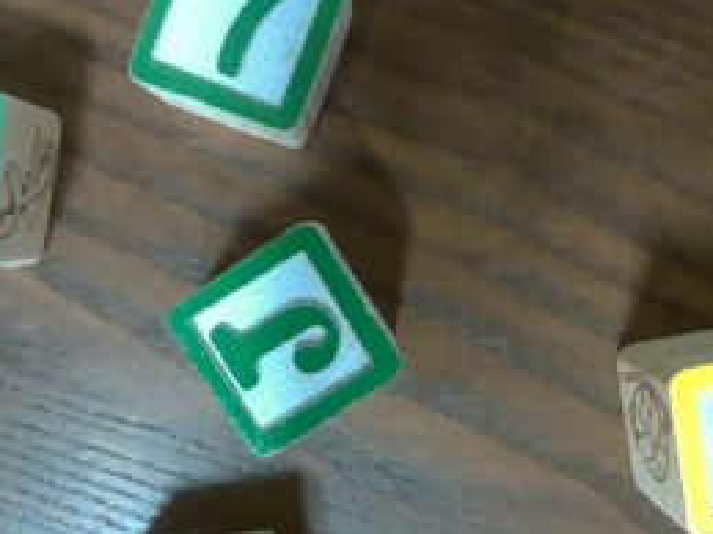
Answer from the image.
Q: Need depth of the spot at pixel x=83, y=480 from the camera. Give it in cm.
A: It's 18.1 cm away.
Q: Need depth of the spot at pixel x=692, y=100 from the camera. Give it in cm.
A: It's 17.9 cm away.
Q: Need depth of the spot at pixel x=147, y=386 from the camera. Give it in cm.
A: It's 18.0 cm away.
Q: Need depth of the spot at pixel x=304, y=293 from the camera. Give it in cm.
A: It's 14.9 cm away.
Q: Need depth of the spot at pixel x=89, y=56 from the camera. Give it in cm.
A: It's 17.8 cm away.
